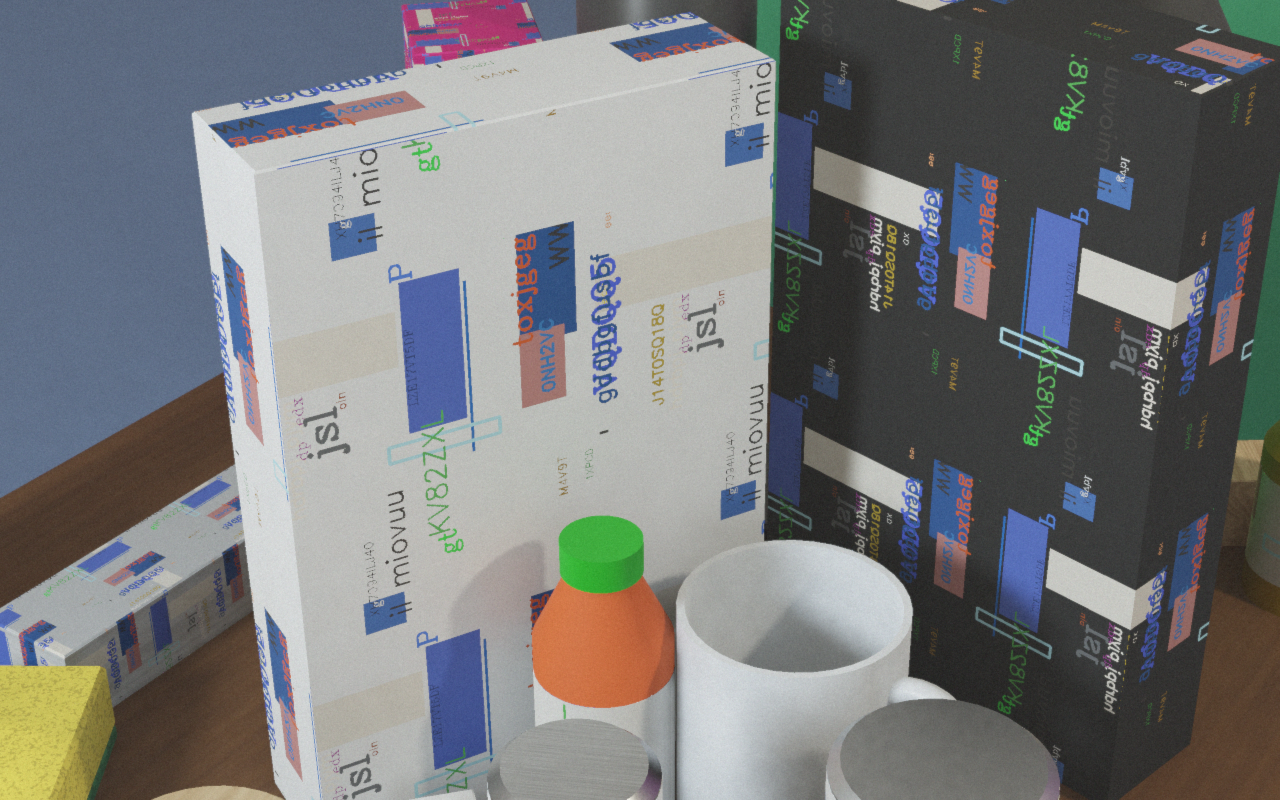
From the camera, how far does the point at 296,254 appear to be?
2.162ft

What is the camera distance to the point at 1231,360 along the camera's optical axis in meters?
0.74

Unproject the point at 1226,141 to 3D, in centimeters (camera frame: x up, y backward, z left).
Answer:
(8.5, -68.1, -19.2)

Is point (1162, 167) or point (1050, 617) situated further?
point (1050, 617)

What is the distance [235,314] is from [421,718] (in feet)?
0.56

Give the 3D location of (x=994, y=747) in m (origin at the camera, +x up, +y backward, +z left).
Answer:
(-0.112, -0.670, -0.114)

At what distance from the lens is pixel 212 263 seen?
70.8 cm

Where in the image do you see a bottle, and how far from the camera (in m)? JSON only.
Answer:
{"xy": [607, 640], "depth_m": 0.728}

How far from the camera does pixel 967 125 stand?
73.5cm

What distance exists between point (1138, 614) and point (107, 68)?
3265 mm

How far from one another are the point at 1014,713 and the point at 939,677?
0.125 ft

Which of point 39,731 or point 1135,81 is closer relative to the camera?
point 1135,81

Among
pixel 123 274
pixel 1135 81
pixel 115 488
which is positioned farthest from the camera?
pixel 123 274

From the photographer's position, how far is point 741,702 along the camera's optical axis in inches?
28.43

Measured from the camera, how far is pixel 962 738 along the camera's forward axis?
2.210 ft

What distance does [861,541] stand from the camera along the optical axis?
85.7cm

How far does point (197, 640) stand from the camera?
2.951 feet

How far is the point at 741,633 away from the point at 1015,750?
154 millimetres
